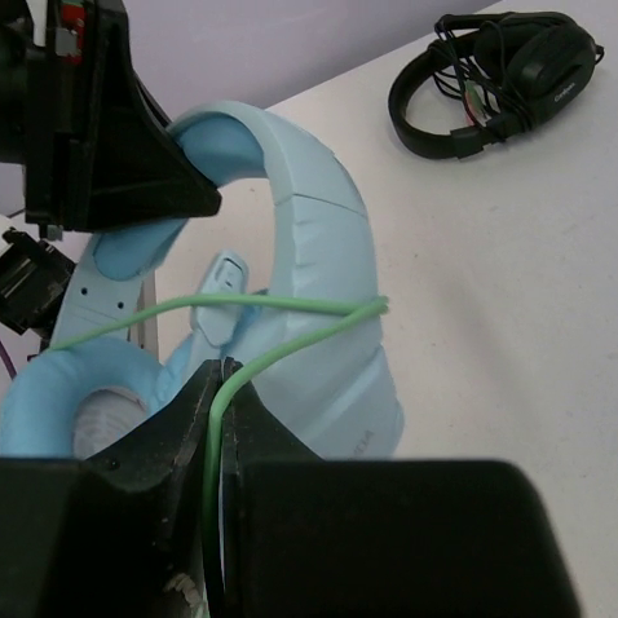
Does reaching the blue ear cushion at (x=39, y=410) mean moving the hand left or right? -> Left
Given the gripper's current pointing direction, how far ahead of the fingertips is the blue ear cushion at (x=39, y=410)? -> 0.8 inches
